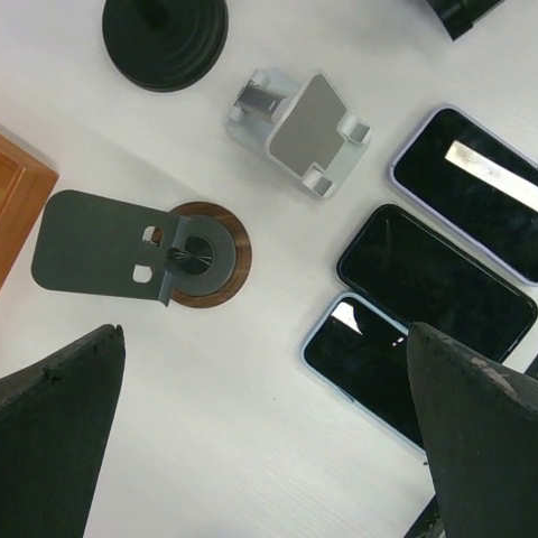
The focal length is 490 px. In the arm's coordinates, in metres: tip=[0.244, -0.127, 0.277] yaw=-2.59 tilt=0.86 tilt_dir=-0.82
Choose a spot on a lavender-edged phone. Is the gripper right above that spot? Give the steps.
Lavender-edged phone: at (491, 195)
Spot straight below the gripper: (336, 279)
Offset right in the image ≈ 0.120 m
Offset up in the image ≈ 0.066 m
Image right, in the arm's axes = (cos(yaw), sin(yaw)) = (cos(-2.59), sin(-2.59)) = (-0.852, -0.524)
Image up, in the arm's axes = (-sin(yaw), cos(yaw)) = (0.524, -0.852)
Move = offset right · image right + offset up · image up = 0.120 · (-0.852, -0.524) + 0.066 · (0.524, -0.852) = (-0.068, -0.119) m
Target = tip + move = (0.244, -0.127) + (-0.068, -0.119) = (0.176, -0.246) m
Distance to move = √((-0.068)² + (-0.119)²) = 0.137 m
Lined up (within 0.02 m)? 0.137 ≥ 0.02, so no
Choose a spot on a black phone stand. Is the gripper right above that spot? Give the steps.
Black phone stand: at (165, 34)
Spot straight below the gripper: (336, 279)
Offset right in the image ≈ -0.141 m
Offset up in the image ≈ 0.209 m
Image right, in the arm's axes = (cos(yaw), sin(yaw)) = (cos(-2.59), sin(-2.59)) = (-0.852, -0.524)
Image up, in the arm's axes = (-sin(yaw), cos(yaw)) = (0.524, -0.852)
Move = offset right · image right + offset up · image up = -0.141 · (-0.852, -0.524) + 0.209 · (0.524, -0.852) = (0.230, -0.104) m
Target = tip + move = (0.244, -0.127) + (0.230, -0.104) = (0.474, -0.231) m
Distance to move = √(0.230² + (-0.104)²) = 0.252 m
Lined up (within 0.02 m)? 0.252 ≥ 0.02, so no
